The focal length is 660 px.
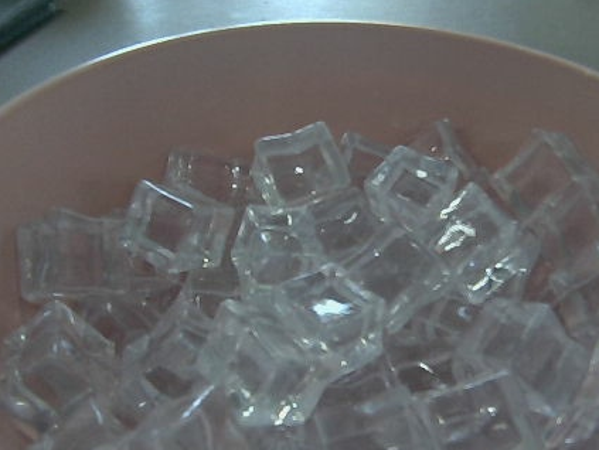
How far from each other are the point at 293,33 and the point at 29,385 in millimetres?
148

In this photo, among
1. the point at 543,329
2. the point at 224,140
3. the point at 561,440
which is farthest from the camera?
the point at 224,140

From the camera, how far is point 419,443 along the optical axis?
15.3cm

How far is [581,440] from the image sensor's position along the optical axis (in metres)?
0.147

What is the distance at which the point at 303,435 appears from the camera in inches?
6.25

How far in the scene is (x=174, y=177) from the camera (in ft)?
0.783

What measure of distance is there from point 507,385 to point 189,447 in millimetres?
77

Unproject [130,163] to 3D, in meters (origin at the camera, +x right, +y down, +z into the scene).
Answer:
(-0.059, -0.021, 0.236)

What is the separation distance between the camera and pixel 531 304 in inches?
7.19

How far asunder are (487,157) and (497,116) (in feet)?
0.048

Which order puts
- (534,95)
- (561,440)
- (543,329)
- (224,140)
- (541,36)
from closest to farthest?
(561,440) → (543,329) → (534,95) → (224,140) → (541,36)

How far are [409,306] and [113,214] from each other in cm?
10.6

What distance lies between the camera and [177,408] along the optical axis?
0.159 metres

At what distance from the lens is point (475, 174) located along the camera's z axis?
231 millimetres

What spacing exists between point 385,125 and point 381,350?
10.2 cm

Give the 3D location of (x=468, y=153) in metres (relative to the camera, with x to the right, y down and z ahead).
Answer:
(0.061, -0.026, 0.237)

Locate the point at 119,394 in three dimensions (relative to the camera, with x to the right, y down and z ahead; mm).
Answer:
(-48, 45, 176)

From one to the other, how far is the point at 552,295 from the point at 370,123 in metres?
0.098

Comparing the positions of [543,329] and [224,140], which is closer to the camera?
[543,329]

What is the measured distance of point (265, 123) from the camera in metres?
0.252

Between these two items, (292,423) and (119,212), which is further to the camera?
(119,212)

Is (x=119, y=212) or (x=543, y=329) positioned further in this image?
(x=119, y=212)

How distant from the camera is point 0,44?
18.04 inches
